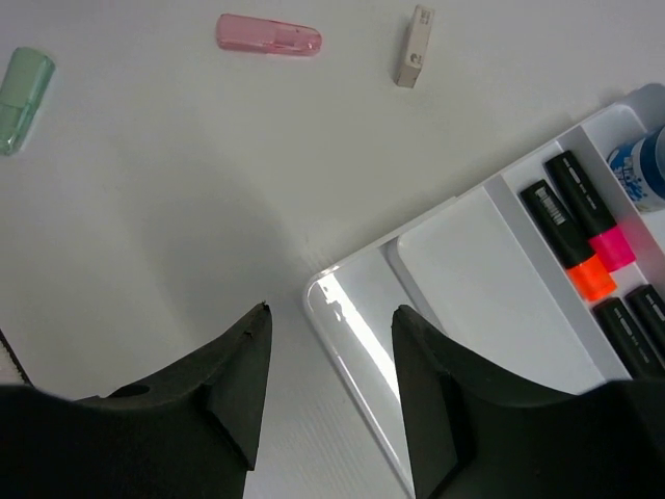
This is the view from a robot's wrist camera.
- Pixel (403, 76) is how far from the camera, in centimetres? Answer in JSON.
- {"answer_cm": 33.2}
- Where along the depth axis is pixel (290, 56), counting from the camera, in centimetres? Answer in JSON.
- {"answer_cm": 34.1}
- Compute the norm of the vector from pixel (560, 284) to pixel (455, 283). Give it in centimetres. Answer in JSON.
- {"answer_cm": 8.7}
